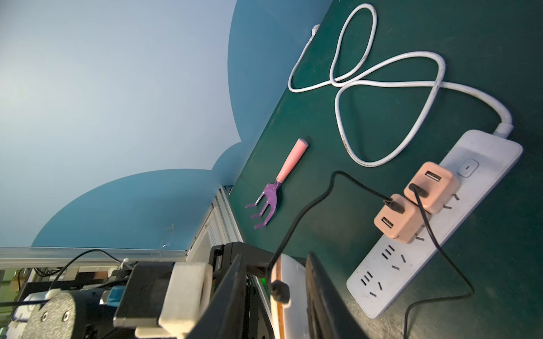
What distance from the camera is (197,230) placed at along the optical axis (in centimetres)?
69.6

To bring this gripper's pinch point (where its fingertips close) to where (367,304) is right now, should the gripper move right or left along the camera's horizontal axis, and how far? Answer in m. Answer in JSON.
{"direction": "right", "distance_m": 0.112}

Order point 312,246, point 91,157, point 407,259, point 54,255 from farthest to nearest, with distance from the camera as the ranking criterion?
point 54,255 → point 91,157 → point 312,246 → point 407,259

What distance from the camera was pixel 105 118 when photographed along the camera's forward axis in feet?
1.443

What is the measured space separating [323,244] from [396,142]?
189 millimetres

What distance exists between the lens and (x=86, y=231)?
0.535 m

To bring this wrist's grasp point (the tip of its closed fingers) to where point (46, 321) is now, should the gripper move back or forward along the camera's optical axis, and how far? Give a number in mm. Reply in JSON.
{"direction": "forward", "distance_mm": 39}

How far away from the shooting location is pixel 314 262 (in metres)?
0.081

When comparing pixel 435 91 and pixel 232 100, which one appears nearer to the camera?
pixel 435 91

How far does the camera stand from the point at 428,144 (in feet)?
0.830

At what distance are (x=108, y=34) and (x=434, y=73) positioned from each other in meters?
0.588

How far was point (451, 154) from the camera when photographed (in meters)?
0.210

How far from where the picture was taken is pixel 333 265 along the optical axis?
0.984 feet

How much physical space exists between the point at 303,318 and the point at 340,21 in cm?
54.4

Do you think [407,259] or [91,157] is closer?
[407,259]

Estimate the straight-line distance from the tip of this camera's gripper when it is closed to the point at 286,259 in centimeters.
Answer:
6.8

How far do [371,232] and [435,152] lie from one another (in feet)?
0.422

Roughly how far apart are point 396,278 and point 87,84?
0.629 m

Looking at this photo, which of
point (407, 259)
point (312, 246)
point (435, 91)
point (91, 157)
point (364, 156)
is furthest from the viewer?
point (91, 157)

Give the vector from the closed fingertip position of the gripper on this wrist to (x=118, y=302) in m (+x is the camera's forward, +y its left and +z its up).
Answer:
(0.036, 0.110, -0.041)

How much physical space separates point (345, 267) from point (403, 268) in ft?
0.291

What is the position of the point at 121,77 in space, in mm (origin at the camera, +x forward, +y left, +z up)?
(420, 333, 168)

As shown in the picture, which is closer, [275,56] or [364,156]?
[364,156]

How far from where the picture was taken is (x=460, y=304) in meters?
0.194

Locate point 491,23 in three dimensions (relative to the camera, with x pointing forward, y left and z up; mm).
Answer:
(240, -280, 161)

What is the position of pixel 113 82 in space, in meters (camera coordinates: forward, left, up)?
(0.418, 0.348, 0.159)

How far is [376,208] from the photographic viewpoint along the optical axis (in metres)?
0.278
